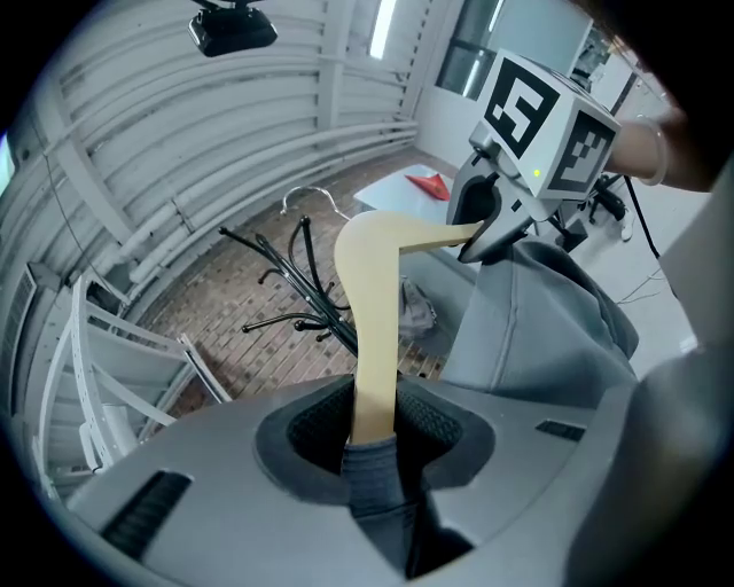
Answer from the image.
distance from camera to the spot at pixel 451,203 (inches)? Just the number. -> 7.2
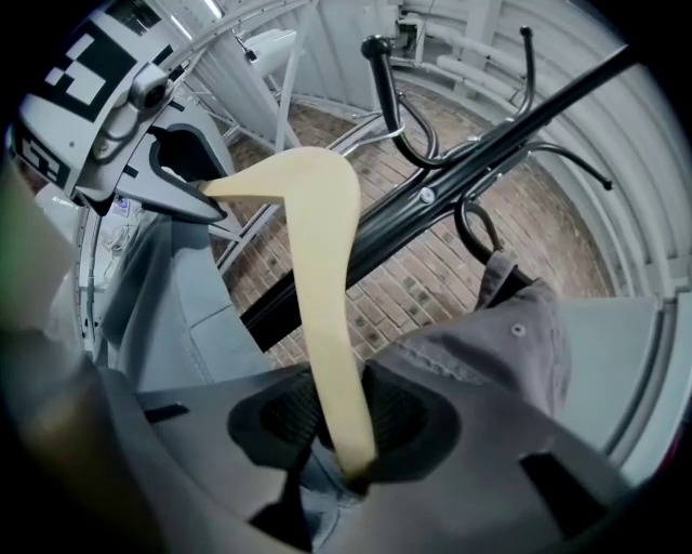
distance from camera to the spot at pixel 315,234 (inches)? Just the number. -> 3.3
